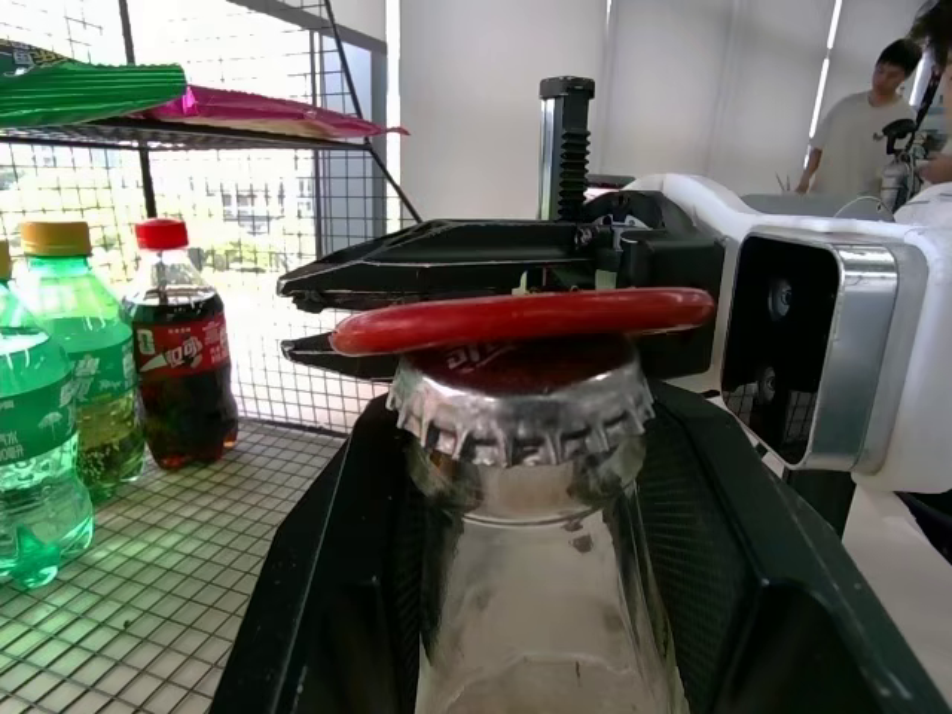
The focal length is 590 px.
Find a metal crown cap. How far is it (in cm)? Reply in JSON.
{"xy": [543, 402], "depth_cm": 6.5}
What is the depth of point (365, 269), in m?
0.109
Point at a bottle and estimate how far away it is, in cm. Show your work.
Position in the image: (173, 308)
Edge pixels: (159, 219), (199, 460)
Span in pixels = sqrt((199 - 159)^2 + (460 - 219)^2) = 244 px
Physical span: about 15.4 cm
Depth = focal length * physical span / span in pixels = 590 * 15.4 / 244 = 37.2 cm
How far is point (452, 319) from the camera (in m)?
0.064
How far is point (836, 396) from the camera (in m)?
0.095
